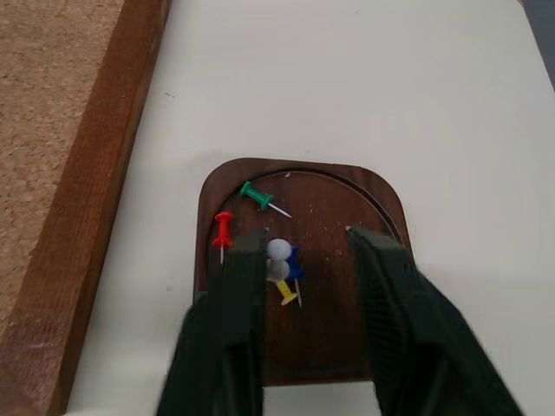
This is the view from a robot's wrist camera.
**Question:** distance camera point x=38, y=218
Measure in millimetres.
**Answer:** about 118 millimetres

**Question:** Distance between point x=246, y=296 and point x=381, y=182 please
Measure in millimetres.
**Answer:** about 106 millimetres

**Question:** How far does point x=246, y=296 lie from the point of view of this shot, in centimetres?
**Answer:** about 6.9 centimetres

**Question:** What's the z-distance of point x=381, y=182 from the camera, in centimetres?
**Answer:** about 15.4 centimetres

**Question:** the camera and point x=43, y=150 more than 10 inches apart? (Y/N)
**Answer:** N

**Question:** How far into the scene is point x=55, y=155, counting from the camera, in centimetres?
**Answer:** about 12.9 centimetres

